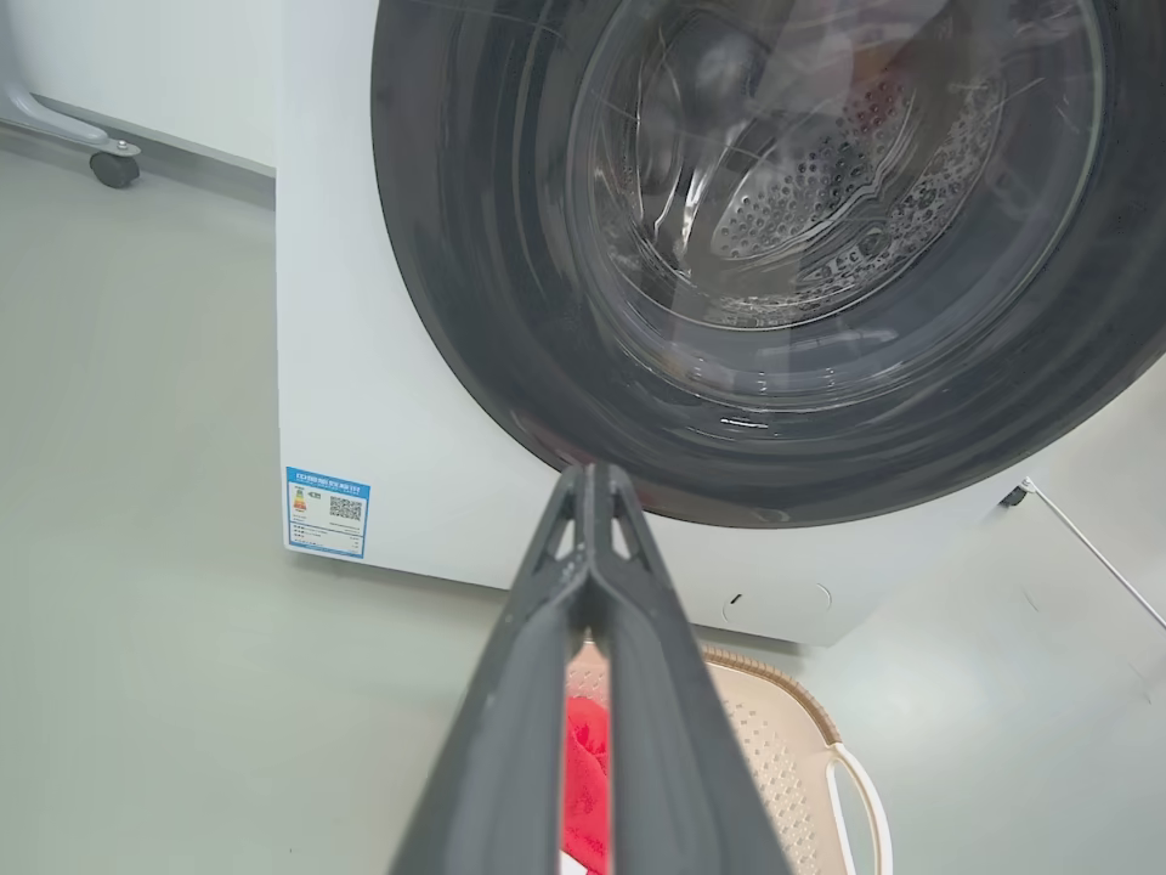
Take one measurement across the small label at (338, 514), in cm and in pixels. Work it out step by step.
Real span ≈ 6.8 cm
Opposite edges: (288, 507), (366, 519)
Span in pixels = sqrt((366 - 288)^2 + (519 - 507)^2) = 79 px
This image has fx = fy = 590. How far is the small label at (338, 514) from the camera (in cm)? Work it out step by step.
Depth = focal length * real span / span in pixels = 590 * 6.8 / 79 = 50.8 cm
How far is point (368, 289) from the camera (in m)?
0.37
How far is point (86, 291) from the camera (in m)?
0.70
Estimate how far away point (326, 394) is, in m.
0.42
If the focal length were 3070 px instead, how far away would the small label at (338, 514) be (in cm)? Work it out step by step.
Depth = focal length * real span / span in pixels = 3070 * 6.8 / 79 = 264.3 cm
